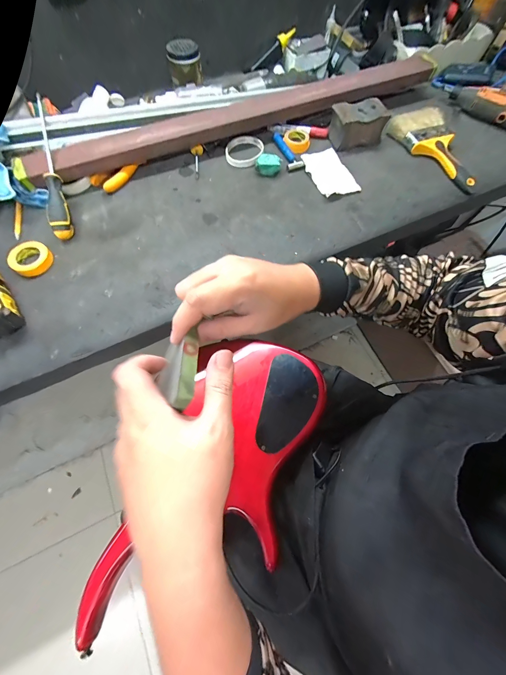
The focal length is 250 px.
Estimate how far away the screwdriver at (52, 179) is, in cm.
44.4
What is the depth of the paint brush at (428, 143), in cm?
53.2
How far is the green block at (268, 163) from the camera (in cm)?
50.9
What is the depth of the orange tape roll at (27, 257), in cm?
42.0
